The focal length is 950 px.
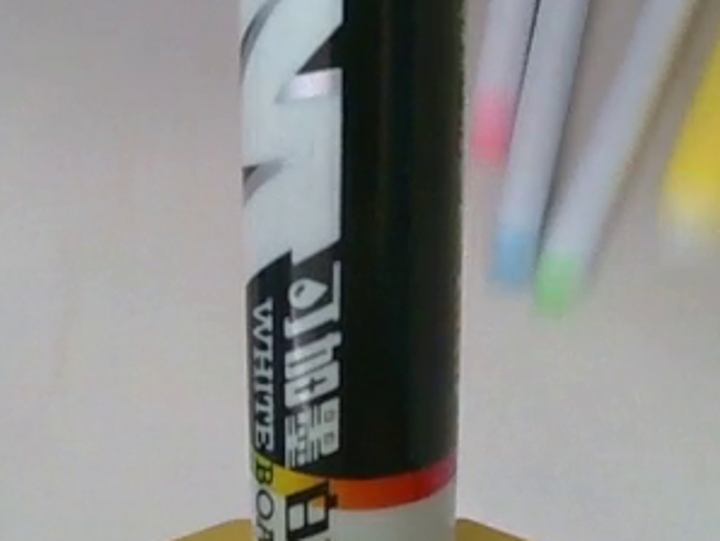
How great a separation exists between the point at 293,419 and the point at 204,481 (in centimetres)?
18.1

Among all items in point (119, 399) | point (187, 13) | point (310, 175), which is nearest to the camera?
point (310, 175)

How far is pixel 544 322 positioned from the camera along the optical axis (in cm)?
19.5

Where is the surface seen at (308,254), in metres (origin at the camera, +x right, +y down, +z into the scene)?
(-0.004, -0.001, 0.065)

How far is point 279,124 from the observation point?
0.209ft

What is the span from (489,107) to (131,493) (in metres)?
0.14

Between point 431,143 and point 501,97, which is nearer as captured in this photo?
point 431,143

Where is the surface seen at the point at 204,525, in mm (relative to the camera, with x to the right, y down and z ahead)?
(-39, 64, 242)

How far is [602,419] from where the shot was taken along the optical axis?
0.629 ft

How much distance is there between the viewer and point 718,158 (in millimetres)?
167

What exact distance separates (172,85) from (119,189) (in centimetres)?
3.2

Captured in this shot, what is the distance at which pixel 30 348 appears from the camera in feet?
0.87

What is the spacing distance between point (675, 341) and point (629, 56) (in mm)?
55

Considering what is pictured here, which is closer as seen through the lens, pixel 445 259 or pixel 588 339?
pixel 445 259

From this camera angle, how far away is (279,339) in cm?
6.7

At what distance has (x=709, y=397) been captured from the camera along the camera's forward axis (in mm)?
182

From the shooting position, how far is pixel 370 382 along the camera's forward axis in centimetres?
6.7

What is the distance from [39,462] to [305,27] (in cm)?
23.4

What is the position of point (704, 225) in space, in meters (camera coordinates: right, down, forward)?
(0.065, -0.009, 0.179)

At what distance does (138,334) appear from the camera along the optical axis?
0.25 meters

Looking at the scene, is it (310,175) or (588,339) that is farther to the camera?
(588,339)

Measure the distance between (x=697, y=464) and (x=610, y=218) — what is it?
5.0 centimetres

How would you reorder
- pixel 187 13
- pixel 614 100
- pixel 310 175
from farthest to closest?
pixel 187 13, pixel 614 100, pixel 310 175
